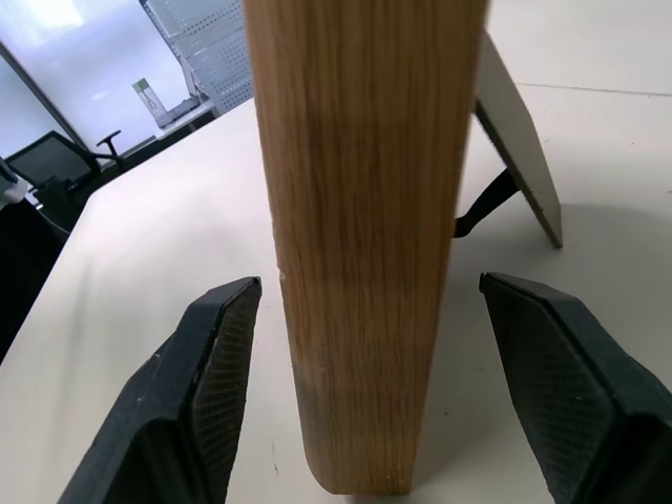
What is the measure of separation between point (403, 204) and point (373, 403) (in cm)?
4.9

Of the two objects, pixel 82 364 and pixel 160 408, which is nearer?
pixel 160 408

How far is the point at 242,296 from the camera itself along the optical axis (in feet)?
0.291

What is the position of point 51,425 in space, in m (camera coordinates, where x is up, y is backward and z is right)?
(-0.092, -0.218, -0.151)

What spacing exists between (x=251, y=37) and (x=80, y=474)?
0.215ft

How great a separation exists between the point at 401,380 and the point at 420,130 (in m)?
0.052

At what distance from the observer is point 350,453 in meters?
0.103

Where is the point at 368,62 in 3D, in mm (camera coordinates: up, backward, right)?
(29, -63, 5)

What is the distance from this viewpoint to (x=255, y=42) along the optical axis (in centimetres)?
6.0

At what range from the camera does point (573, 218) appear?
0.156m

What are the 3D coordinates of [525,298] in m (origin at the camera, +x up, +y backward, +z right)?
(-0.009, -0.081, 0.037)

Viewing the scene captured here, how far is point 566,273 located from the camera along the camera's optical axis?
0.457 ft

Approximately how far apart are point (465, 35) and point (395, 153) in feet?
0.066

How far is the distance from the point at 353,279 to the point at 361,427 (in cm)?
4.2

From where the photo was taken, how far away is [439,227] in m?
0.071

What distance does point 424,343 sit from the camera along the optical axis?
0.274ft

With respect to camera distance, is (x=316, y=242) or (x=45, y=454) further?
(x=45, y=454)

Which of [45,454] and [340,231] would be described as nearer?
[340,231]

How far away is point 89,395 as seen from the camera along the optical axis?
8.82 inches

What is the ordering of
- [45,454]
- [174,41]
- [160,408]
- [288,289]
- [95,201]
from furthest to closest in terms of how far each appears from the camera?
1. [174,41]
2. [95,201]
3. [45,454]
4. [288,289]
5. [160,408]

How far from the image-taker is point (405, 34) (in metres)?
0.061

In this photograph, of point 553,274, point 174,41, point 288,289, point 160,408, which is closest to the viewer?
point 160,408
